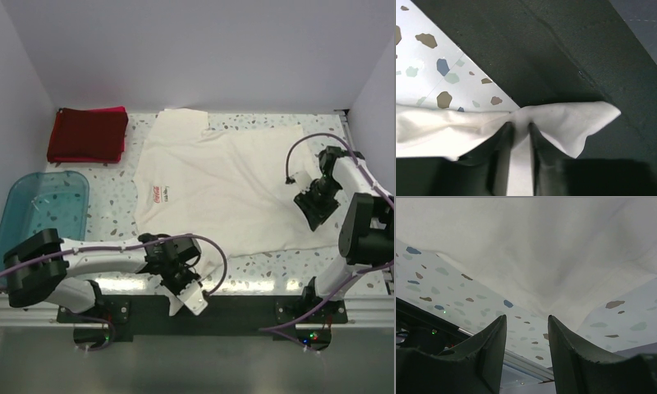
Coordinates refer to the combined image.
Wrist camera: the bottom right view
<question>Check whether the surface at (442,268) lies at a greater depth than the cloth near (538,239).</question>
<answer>Yes</answer>
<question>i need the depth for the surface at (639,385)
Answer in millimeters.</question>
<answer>33 mm</answer>
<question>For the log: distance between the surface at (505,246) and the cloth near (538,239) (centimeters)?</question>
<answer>3.2 cm</answer>
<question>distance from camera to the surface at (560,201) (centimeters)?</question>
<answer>12.7 cm</answer>
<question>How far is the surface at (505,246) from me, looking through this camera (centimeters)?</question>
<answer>16.4 cm</answer>
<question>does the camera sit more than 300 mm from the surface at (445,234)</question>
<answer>No</answer>
